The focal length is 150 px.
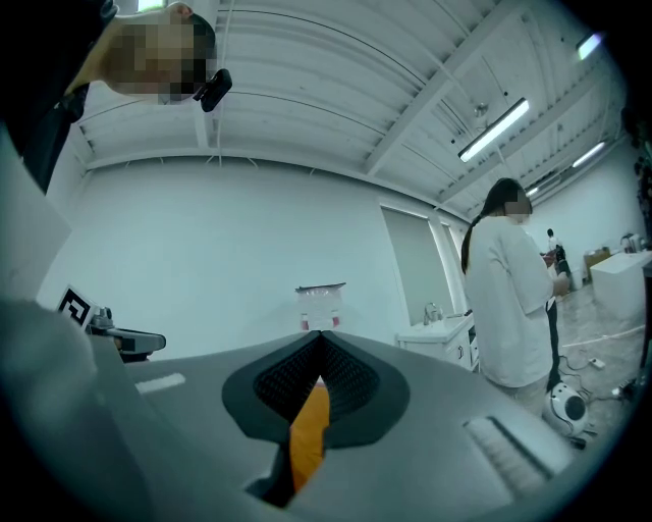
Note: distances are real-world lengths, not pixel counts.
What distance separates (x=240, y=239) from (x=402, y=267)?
6.022 feet

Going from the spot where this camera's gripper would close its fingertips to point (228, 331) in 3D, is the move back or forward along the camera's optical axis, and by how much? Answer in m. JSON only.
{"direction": "forward", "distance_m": 0.796}

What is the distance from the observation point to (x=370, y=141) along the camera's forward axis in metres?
1.517

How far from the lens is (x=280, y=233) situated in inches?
51.19

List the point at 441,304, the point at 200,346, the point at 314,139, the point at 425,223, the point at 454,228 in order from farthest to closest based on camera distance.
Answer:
the point at 454,228 → the point at 425,223 → the point at 441,304 → the point at 314,139 → the point at 200,346

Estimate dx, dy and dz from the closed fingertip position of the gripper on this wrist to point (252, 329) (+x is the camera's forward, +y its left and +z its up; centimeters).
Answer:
(85.7, 50.3, -44.9)

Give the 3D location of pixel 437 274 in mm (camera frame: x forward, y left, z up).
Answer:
(2148, -1799, -268)

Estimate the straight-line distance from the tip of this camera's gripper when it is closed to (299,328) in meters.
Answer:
1.095

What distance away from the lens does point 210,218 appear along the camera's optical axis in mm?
1117

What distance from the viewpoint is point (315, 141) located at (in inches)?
58.06

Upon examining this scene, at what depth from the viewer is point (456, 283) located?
2251mm

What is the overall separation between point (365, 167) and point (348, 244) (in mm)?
1107

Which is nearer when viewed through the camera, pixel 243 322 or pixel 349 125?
pixel 243 322

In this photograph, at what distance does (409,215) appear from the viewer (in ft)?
7.972

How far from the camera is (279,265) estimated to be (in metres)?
1.200

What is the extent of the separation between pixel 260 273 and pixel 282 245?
30.4 cm

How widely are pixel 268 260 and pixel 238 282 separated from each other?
28.4cm

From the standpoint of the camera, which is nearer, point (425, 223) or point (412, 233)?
point (412, 233)

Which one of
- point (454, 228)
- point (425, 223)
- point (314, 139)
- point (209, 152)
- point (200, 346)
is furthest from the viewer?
point (454, 228)

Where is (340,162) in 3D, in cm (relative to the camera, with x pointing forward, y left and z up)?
(169.6, -18.9, 116.0)

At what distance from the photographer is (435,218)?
2.618 metres

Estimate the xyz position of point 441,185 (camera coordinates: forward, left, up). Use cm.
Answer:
(224.2, -209.9, 131.7)

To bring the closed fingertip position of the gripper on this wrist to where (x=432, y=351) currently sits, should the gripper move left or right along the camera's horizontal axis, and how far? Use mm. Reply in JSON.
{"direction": "right", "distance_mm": 882}

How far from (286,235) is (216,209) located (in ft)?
2.225

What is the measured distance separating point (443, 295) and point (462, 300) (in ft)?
1.986

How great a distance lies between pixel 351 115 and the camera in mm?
1213

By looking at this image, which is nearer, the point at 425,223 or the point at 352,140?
the point at 352,140
